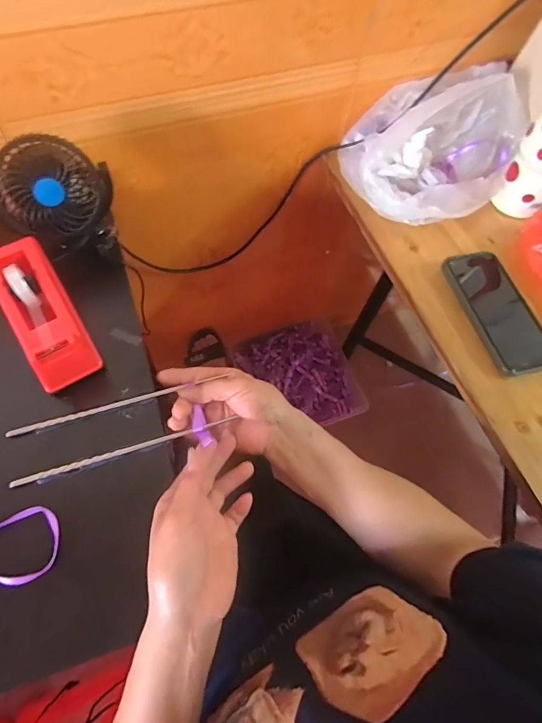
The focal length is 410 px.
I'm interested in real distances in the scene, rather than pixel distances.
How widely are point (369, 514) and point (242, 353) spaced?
0.79 m

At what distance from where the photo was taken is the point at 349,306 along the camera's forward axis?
3.538 feet

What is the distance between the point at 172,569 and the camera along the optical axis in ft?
0.97

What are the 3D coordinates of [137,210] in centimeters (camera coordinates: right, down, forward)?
(-20.4, -23.1, 59.5)

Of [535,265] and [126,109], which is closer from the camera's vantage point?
[126,109]

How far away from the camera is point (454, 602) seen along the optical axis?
0.34 m

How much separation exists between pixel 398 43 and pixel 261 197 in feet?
0.90

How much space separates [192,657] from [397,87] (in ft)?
2.32

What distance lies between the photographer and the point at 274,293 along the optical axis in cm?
100.8

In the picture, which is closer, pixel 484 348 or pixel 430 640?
pixel 430 640

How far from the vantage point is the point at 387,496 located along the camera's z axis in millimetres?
417

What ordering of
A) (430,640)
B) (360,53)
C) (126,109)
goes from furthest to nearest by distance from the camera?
(360,53), (126,109), (430,640)

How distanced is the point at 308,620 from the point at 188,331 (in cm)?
70.7

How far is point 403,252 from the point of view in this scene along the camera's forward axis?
1.831ft

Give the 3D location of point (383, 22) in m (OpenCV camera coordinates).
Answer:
(0.140, -0.424, 0.497)

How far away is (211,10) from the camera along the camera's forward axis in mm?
402

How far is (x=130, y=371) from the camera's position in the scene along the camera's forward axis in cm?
42.9

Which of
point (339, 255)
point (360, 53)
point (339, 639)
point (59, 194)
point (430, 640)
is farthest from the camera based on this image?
point (339, 255)

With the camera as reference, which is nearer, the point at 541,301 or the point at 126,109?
the point at 126,109

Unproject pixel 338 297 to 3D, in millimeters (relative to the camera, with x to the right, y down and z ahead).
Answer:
(169, -165, 1051)

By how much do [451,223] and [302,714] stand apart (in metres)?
0.56

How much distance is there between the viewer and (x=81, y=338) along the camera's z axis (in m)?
0.39

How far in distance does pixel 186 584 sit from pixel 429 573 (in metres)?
0.23
